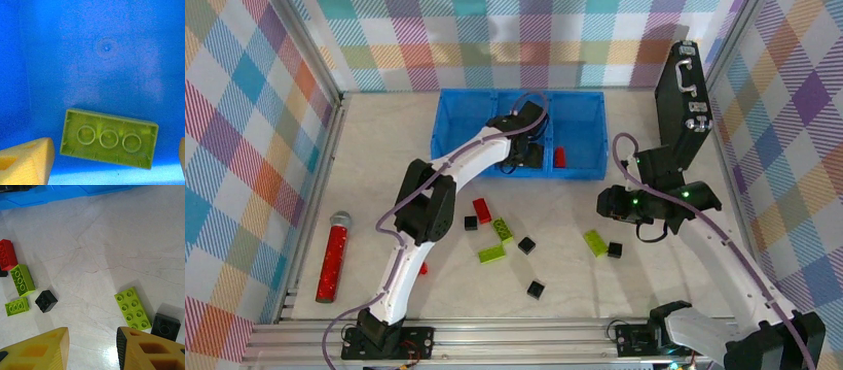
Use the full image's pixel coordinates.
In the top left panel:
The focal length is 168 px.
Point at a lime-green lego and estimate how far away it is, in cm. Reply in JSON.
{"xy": [108, 138], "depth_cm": 11.0}
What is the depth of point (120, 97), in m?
0.121
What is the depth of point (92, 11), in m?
0.122
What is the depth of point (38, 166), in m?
0.076
